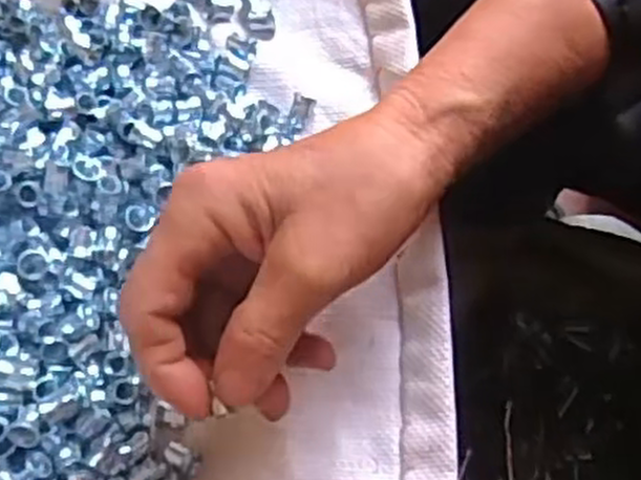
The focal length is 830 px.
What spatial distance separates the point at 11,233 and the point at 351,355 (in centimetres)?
14.3

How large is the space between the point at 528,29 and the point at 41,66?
0.695ft

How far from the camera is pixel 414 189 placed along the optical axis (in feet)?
0.885

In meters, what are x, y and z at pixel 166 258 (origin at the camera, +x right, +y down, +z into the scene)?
(-0.048, 0.006, 0.264)

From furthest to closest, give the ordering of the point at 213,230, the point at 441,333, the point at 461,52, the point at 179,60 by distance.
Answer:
the point at 179,60 > the point at 441,333 > the point at 461,52 > the point at 213,230

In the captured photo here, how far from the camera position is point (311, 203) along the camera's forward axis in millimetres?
259

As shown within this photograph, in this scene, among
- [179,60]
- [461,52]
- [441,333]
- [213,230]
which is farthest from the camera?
[179,60]

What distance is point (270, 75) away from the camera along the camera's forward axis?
390 millimetres

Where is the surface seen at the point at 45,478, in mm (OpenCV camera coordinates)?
(-100, 87, 309)

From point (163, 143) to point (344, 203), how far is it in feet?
0.400

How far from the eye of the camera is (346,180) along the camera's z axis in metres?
0.263

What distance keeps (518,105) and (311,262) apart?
0.102 meters

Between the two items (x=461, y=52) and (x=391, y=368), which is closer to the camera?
(x=461, y=52)

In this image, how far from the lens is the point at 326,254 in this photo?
258mm

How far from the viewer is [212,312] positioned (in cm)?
30.3

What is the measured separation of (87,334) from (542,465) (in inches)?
17.06

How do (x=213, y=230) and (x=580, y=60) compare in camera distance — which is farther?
(x=580, y=60)

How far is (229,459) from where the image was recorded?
32.7 cm

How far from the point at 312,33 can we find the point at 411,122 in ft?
0.458

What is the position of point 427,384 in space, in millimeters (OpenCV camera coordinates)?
(42, 56, 325)

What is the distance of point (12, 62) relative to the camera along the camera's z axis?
38.7 centimetres

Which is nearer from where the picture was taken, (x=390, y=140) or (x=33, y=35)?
(x=390, y=140)

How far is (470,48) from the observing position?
292 millimetres
